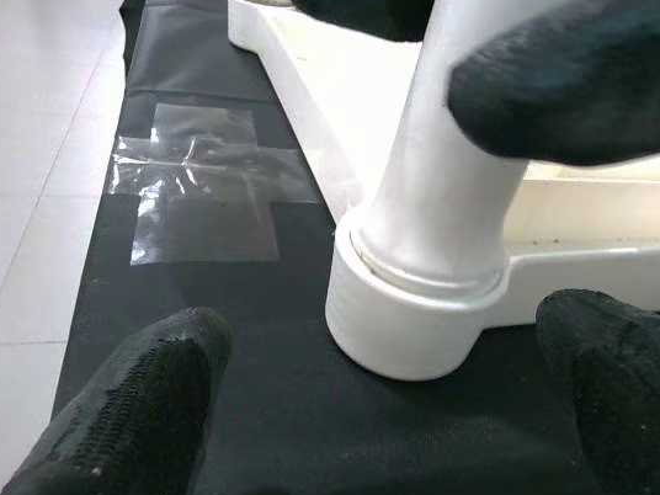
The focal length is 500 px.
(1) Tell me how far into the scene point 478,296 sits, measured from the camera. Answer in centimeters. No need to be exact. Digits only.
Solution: 13
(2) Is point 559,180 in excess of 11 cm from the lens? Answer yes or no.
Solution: yes
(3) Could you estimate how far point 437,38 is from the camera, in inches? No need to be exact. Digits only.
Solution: 4
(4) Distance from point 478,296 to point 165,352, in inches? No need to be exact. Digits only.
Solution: 3
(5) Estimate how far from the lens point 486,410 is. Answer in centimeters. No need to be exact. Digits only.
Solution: 15
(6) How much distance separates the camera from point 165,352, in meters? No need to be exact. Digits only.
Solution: 0.08
